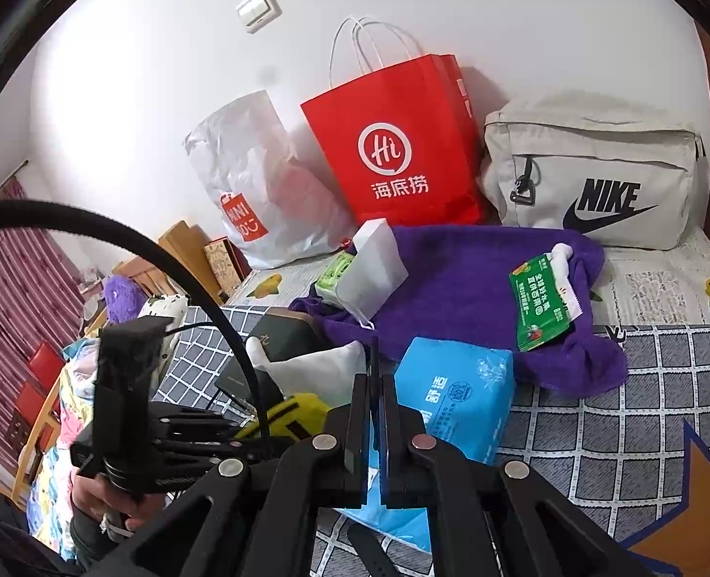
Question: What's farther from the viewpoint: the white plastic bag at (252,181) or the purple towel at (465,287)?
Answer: The white plastic bag

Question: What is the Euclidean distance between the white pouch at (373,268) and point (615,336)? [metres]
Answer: Approximately 0.289 metres

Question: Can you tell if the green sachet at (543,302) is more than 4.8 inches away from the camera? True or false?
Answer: True

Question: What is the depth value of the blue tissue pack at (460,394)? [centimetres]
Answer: Approximately 18.6 centimetres

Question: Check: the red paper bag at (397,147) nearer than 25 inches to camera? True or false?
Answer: True

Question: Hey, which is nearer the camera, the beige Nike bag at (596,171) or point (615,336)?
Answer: Point (615,336)

